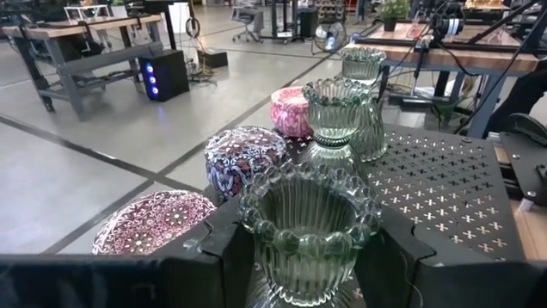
depth check: the spot at pixel x=302, y=26 vs the spot at pixel x=531, y=160, which is farther Answer: spot at pixel x=302, y=26
So how far away from us is the spot at pixel x=219, y=268 in this picture in metres? Digits only. Answer: 0.058
Not the pixel distance, the real one: how far is the spot at pixel x=219, y=268 from the spot at pixel x=301, y=191 in metres? Digits only. Answer: 0.045
